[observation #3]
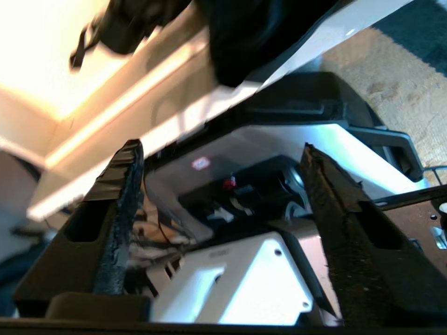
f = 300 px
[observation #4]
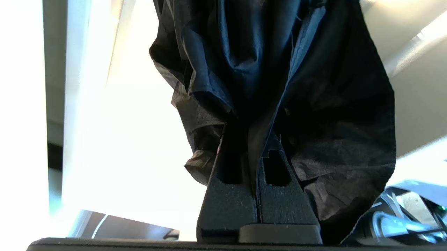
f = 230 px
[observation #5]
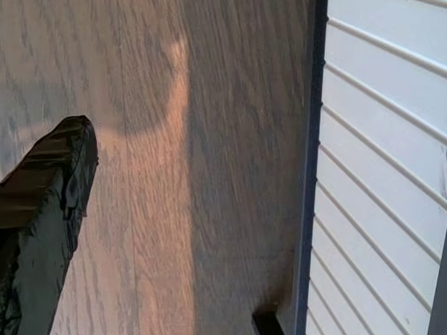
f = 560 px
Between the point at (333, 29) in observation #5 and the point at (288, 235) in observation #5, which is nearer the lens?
The point at (333, 29) in observation #5 is the nearer one.

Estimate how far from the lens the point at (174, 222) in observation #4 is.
That's 41.4cm.

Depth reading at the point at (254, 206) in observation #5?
I'd estimate 43.7cm.

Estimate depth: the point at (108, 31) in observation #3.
Roughly 25.0cm from the viewpoint.

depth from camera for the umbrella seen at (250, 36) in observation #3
17.3cm, roughly.

